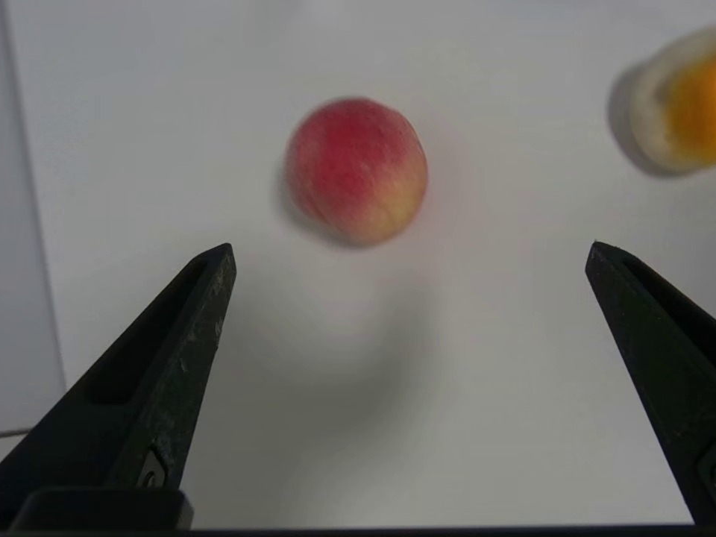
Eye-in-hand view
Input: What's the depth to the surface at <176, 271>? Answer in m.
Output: 0.322 m or so.
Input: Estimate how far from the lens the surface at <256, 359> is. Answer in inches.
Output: Somewhere near 11.4 in.
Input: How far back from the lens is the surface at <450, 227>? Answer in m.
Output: The surface at <450, 227> sits about 0.268 m away.
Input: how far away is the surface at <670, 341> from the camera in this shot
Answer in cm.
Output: Maybe 8.8 cm.
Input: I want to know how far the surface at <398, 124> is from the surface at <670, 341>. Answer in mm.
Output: That's roughly 173 mm.
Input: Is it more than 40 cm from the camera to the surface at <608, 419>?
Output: nope
